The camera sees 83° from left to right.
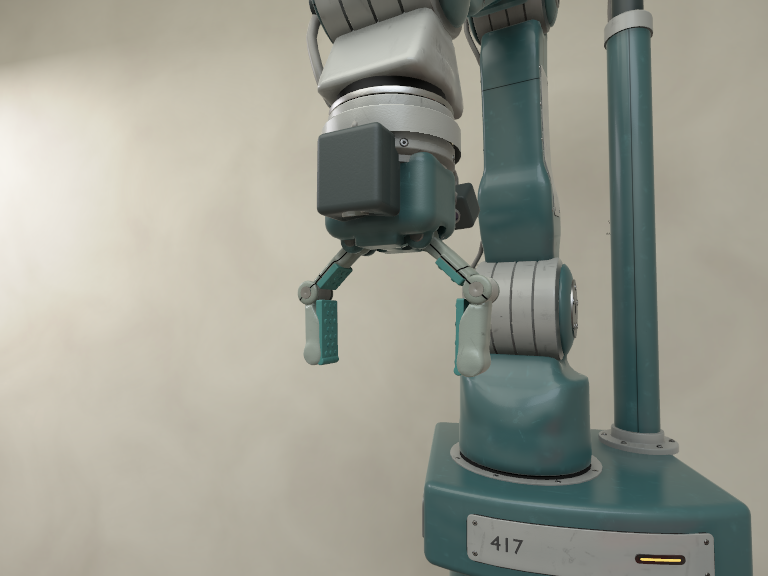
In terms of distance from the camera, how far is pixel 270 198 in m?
1.26

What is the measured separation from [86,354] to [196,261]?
1.591 feet

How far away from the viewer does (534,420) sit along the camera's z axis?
440mm

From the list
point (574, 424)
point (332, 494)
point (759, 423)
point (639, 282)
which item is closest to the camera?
point (574, 424)

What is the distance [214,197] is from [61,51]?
798mm

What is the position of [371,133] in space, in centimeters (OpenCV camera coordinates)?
(-0.5, -6.3, 17.7)

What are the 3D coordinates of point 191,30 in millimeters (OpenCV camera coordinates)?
(-598, -800, 1355)

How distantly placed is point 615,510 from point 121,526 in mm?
1473

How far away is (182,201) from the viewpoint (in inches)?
52.43

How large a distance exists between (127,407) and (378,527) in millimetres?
839

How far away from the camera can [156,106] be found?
137.1cm

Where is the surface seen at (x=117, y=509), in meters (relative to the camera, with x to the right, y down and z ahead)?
(-0.812, 0.675, 1.330)

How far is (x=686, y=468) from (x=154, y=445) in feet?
4.42

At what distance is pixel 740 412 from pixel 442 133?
1.15 m

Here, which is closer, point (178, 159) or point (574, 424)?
point (574, 424)

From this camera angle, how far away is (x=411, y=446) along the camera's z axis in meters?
1.14

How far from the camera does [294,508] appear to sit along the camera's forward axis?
3.939ft

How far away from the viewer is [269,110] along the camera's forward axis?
4.197ft

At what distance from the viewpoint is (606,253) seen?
105.2 cm

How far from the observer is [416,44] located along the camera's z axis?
189mm

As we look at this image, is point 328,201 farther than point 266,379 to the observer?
No

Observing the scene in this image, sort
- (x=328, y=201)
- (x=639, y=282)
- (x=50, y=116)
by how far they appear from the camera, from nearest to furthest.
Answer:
(x=328, y=201) → (x=639, y=282) → (x=50, y=116)

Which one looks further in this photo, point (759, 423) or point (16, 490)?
point (16, 490)
